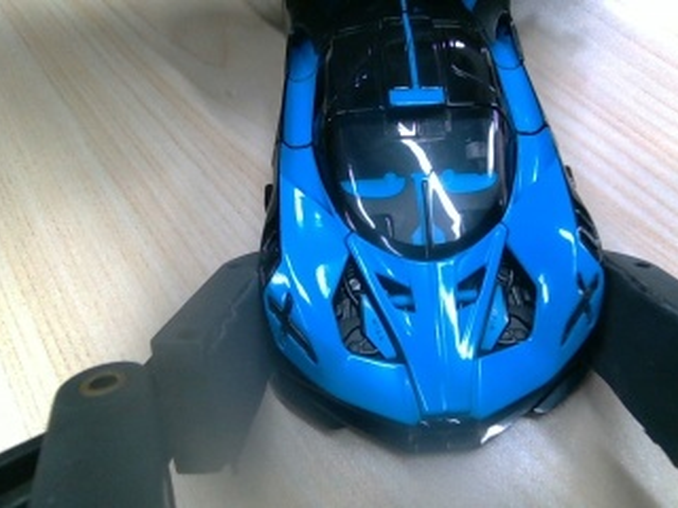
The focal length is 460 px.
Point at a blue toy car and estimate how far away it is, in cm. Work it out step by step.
Position in the image: (433, 271)
Endpoints: (268, 224), (592, 224)
Size in pixels = 592 - 268 = 324 px
Actual size: about 5.8 cm
Depth = focal length * actual size / size in pixels = 460 * 5.8 / 324 = 8.2 cm
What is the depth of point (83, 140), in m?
0.138
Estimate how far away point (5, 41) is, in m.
0.163
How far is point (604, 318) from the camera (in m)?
0.081
